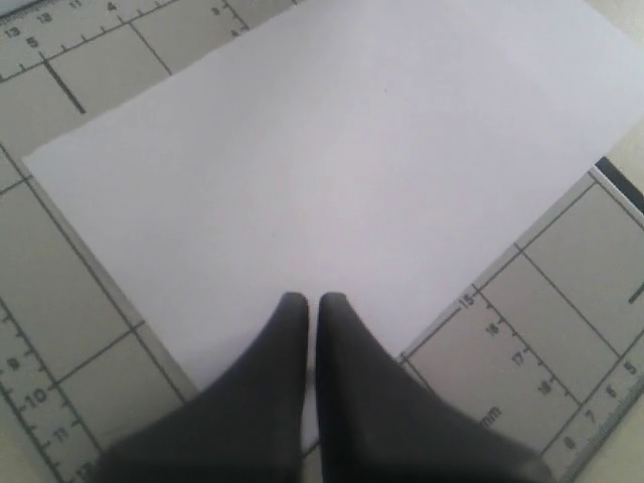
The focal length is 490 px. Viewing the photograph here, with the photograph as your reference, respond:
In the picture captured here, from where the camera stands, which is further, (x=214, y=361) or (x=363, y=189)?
(x=363, y=189)

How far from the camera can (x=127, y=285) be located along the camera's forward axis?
0.130 meters

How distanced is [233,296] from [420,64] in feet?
0.338

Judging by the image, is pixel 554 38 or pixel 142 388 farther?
pixel 554 38

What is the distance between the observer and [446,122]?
0.166 m

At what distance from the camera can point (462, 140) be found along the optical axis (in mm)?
165

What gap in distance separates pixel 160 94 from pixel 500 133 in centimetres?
11.1

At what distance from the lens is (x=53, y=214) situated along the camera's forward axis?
5.26 inches

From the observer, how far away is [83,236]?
0.133 meters

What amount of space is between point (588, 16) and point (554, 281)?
4.45 inches

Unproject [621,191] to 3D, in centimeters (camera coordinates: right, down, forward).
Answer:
(10.0, -0.9, 16.6)

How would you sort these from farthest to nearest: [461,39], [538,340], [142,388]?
[461,39], [538,340], [142,388]

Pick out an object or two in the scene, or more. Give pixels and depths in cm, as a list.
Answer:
- paper (331, 170): 15.3 cm

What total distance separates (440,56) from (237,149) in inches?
3.20

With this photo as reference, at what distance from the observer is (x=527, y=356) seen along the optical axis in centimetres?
14.1

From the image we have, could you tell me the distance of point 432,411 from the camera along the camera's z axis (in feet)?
0.225

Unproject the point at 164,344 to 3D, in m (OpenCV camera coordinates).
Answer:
(-0.039, 0.032, 0.126)

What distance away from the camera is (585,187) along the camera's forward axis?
0.165 meters
